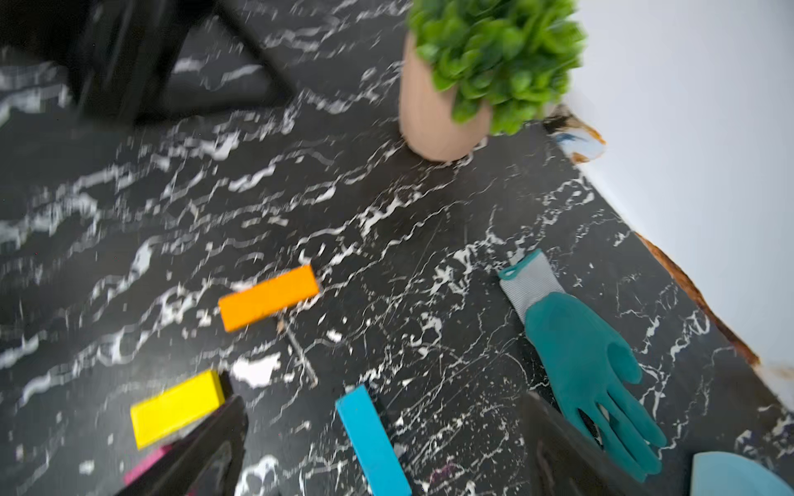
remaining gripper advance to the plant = 18.3 cm
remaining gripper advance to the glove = 15.2 cm
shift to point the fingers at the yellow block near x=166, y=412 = 17.6 cm left; 11.9 cm down
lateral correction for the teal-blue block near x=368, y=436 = Left
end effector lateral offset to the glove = 21.1 cm right
